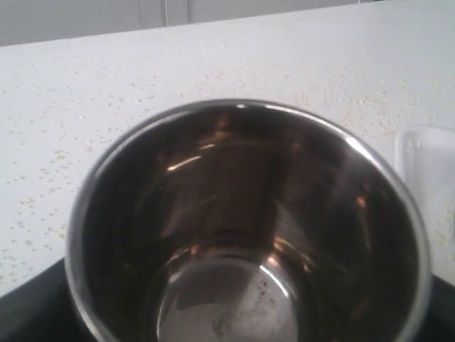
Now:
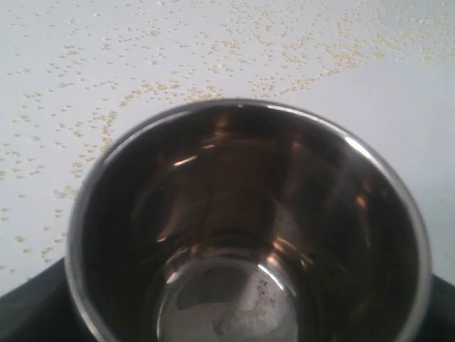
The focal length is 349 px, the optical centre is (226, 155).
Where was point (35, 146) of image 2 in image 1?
[28, 252]
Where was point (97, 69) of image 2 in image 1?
[80, 172]
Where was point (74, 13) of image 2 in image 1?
[63, 116]
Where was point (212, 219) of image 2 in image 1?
moved
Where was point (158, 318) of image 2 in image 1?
on the gripper
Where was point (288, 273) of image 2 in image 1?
moved
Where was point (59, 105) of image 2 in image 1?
[48, 211]
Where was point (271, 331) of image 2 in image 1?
on the gripper
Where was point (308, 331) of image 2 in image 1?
on the gripper
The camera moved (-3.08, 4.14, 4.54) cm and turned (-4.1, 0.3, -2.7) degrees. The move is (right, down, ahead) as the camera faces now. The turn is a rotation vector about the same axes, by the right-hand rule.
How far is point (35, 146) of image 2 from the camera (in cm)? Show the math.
In image 1: (28, 252)
Lens distortion: small
With the camera's turn undone = (28, 252) rotated by (4.1, -0.3, 2.7) degrees = (25, 217)
Disparity in y = 217 - 146 = 71 px
Pixels from centre = 217 - 155 = 62 px
Depth = (focal length × move down - pixels from centre × move ahead) / disparity = (349 × 4.14 - 62 × 4.54) / 71 = (1444.86 - 281.48) / 71 = 1163.38 / 71 = 16.4 cm
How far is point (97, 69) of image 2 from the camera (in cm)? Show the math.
In image 1: (80, 172)
Lens distortion: small
With the camera's turn undone = (80, 172) rotated by (4.1, -0.3, 2.7) degrees = (78, 140)
Disparity in y = 140 - 69 = 71 px
Pixels from centre = 140 - 155 = -15 px
Depth = (focal length × move down - pixels from centre × move ahead) / disparity = (349 × 4.14 - (-15) × 4.54) / 71 = (1444.86 - (-68.1)) / 71 = 1512.96 / 71 = 21.3 cm
